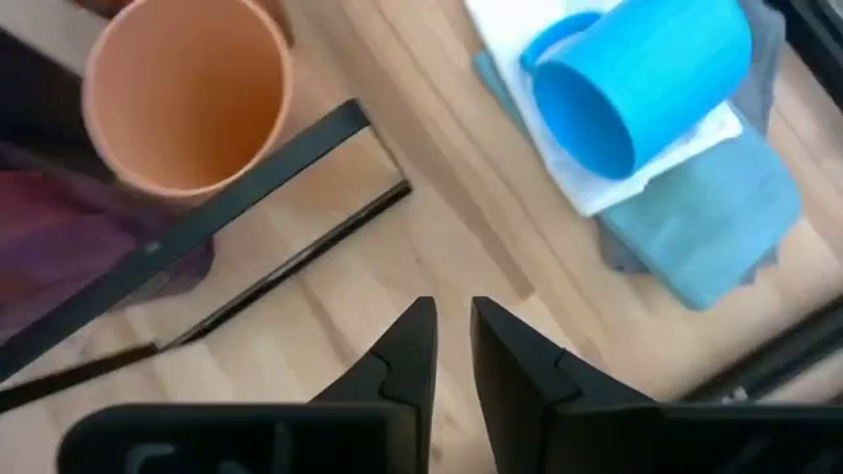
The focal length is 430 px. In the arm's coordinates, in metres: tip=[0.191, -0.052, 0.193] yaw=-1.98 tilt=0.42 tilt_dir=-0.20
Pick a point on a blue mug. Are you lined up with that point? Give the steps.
Blue mug: at (648, 65)
Going straight down, the gripper lands at: (458, 279)
Gap right in the image ≈ 0.099 m
Gap up in the image ≈ 0.115 m
Image right, in the arm's axes = (cos(yaw), sin(yaw)) = (cos(-1.98), sin(-1.98)) = (-0.398, -0.917)
Image up, in the arm's axes = (-sin(yaw), cos(yaw)) = (0.917, -0.398)
Move = gap right * image right + gap up * image up = 0.099 * (-0.398, -0.917) + 0.115 * (0.917, -0.398) = (0.066, -0.137) m
Goal = tip + move = (0.191, -0.052) + (0.066, -0.137) = (0.257, -0.189) m
Length of the move = sqrt(0.066^2 + (-0.137)^2) = 0.152 m
Lined up (within 0.02 m)? 0.152 >= 0.02, so no
